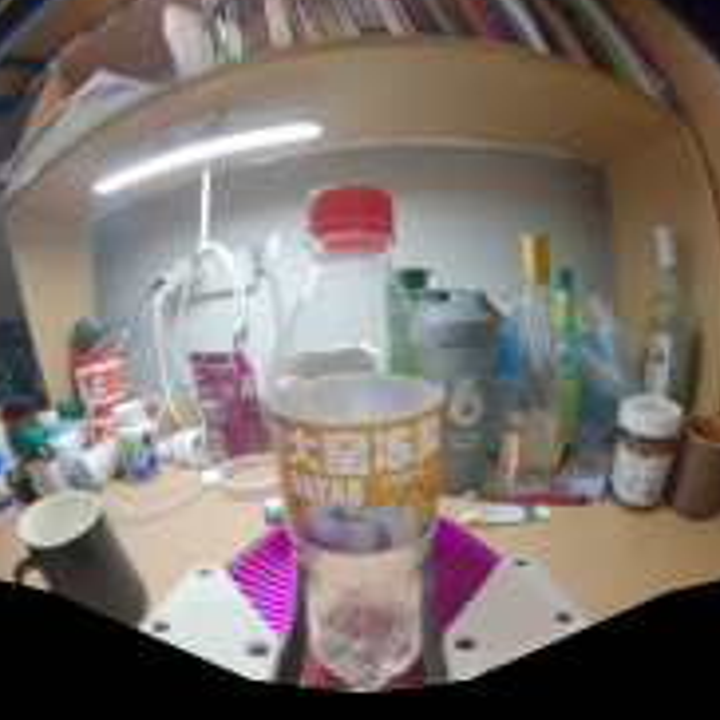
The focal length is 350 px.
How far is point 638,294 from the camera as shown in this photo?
422 mm

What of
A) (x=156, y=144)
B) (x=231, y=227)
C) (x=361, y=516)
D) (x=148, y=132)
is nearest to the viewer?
(x=361, y=516)

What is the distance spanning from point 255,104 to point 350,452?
400 mm

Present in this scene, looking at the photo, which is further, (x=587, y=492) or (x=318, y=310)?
(x=587, y=492)

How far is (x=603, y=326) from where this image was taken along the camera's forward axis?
35.8 centimetres

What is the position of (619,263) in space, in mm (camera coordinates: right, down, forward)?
(466, -183, 472)

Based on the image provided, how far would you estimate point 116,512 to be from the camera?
32.4 cm

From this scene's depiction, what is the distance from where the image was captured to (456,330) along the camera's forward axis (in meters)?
0.312

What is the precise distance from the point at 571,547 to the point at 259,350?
1.990 ft

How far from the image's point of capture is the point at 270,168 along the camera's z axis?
58.9 centimetres

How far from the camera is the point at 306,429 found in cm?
8.7

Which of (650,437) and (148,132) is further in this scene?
(148,132)

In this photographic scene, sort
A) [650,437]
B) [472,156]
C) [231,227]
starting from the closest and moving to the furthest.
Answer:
[650,437] < [472,156] < [231,227]

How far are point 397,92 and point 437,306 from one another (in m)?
0.263

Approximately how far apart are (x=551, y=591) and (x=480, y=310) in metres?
0.283

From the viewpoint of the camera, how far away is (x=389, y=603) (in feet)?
0.319

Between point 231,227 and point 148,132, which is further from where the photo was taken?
point 231,227

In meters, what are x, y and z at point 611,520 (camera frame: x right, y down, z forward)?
(0.265, 0.164, 0.259)

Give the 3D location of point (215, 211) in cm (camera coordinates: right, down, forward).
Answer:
(-29.4, -30.6, 61.6)

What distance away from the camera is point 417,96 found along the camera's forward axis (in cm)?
31.9

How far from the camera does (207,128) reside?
294mm

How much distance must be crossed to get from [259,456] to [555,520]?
0.397 meters

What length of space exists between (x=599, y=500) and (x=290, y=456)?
38.1 cm
